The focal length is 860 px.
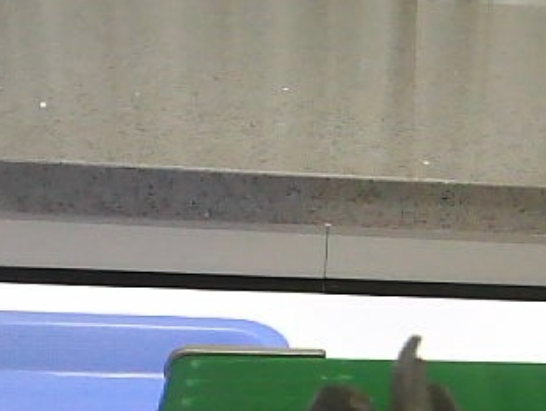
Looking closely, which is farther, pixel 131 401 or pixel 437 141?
pixel 437 141

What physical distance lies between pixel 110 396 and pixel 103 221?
0.494 feet

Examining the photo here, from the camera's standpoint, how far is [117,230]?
0.632 m

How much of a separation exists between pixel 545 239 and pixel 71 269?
0.343m

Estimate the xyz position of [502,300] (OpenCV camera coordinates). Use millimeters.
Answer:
(172, 71, 631)

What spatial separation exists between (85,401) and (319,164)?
22.3 cm

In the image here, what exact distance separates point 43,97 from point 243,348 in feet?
1.196

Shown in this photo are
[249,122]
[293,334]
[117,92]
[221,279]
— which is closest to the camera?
[293,334]

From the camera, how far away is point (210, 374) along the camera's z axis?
1.404 ft

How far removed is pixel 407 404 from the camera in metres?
0.107

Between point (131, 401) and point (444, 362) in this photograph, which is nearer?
point (444, 362)

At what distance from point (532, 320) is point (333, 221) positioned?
0.161 m

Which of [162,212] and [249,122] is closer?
[162,212]

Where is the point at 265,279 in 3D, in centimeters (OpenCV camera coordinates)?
(-0.6, 5.5, 64.5)

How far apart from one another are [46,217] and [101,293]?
0.211 ft

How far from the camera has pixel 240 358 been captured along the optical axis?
1.440 ft

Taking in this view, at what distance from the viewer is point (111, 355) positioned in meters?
0.537

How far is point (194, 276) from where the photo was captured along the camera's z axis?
64.6 cm

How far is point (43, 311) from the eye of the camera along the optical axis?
0.611 m

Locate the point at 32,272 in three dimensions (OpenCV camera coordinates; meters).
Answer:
(-0.171, 0.049, 0.652)

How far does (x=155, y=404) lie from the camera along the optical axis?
1.679 ft

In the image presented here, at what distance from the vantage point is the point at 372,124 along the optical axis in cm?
69.8

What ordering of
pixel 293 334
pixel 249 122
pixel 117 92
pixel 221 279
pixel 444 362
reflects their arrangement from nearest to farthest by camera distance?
1. pixel 444 362
2. pixel 293 334
3. pixel 221 279
4. pixel 249 122
5. pixel 117 92
